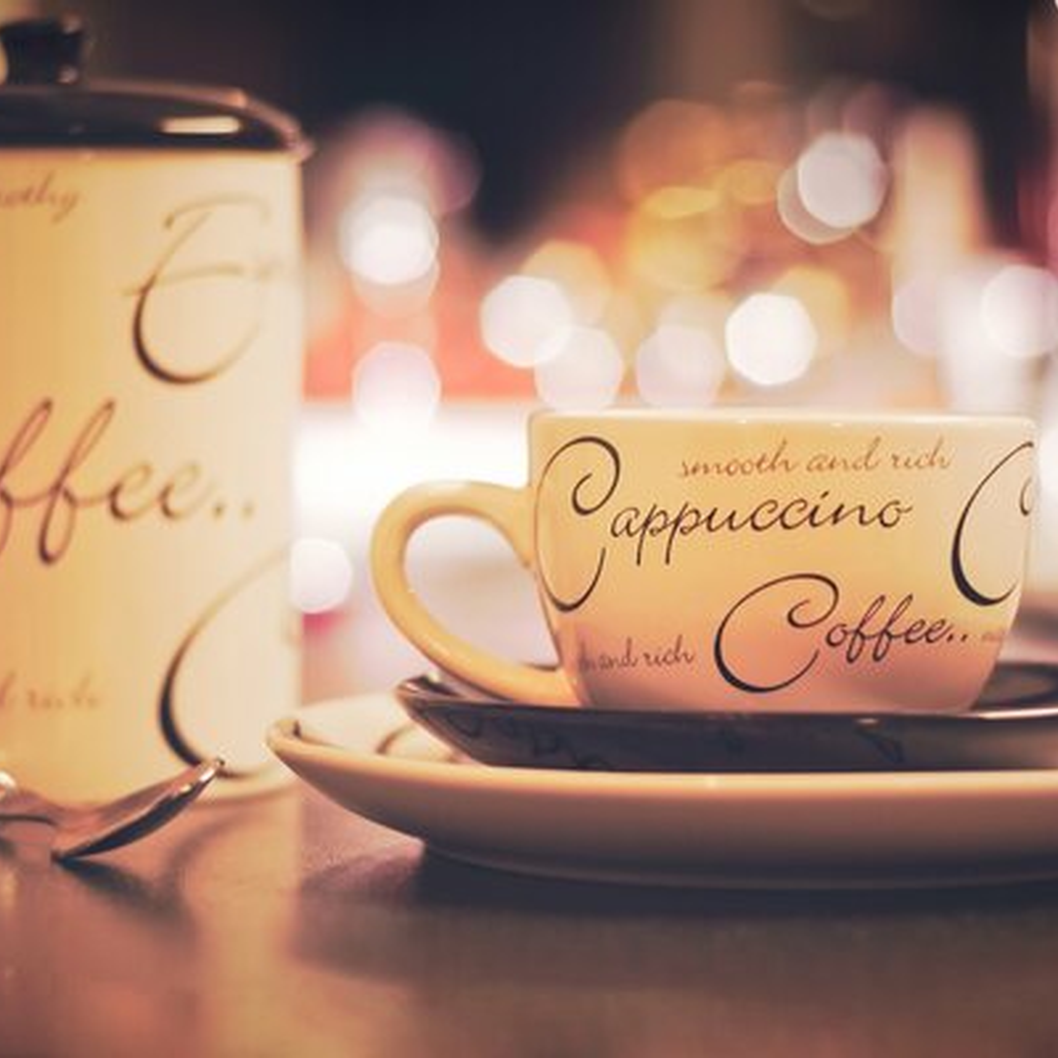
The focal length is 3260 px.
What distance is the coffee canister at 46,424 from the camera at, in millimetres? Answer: 704 millimetres
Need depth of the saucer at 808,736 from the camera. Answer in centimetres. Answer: 59.1 centimetres
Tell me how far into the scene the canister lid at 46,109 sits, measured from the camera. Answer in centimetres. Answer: 70.3 centimetres
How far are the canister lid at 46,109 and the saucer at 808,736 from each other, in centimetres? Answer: 22.9 centimetres
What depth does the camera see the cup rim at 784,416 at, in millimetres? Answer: 635 millimetres
